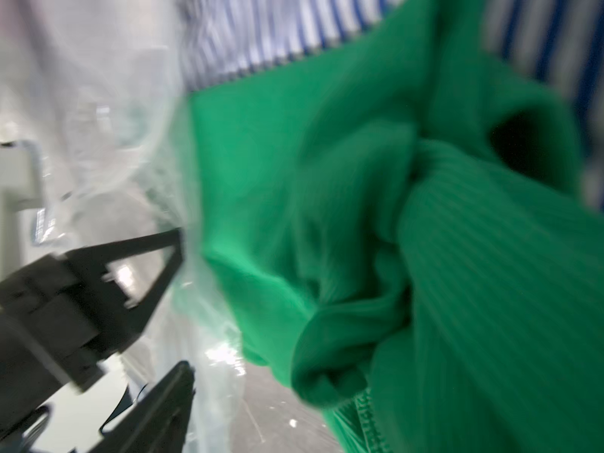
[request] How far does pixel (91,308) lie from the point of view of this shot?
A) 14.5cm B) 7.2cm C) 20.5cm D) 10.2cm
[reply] A)
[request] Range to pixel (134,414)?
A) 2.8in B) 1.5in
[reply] A)
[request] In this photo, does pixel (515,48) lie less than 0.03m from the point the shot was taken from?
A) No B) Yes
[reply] A)
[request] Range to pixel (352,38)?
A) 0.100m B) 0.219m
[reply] A)
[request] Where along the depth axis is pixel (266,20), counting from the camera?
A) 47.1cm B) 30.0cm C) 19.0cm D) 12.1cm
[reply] D)
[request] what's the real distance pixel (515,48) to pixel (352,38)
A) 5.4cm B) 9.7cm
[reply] A)
